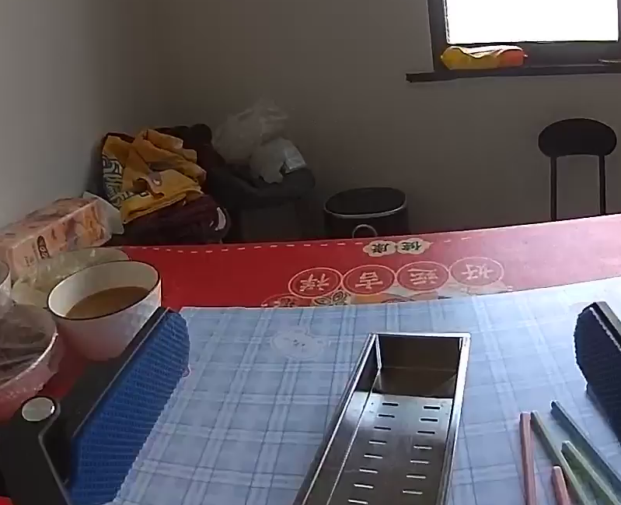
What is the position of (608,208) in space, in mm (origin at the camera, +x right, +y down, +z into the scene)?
(980, -117, 1365)

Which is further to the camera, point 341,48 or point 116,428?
point 341,48

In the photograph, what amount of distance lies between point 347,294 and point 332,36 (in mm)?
963

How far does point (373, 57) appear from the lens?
1.305 m

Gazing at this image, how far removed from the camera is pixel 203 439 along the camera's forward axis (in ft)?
1.325

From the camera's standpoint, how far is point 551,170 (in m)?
1.305

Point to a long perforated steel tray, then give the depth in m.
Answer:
[375,471], 0.350 m

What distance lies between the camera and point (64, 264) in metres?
0.705

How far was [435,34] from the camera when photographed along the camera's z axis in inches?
50.43

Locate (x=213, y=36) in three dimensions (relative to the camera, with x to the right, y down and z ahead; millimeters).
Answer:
(-314, -645, 1341)

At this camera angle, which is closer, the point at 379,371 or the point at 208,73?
the point at 379,371

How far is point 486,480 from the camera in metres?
0.316

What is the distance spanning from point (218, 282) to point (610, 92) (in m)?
1.301

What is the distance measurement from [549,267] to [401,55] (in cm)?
92.4

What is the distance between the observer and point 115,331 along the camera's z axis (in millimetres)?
493

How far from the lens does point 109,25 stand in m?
1.085

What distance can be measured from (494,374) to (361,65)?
3.652ft

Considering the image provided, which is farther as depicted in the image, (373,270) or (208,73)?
(208,73)
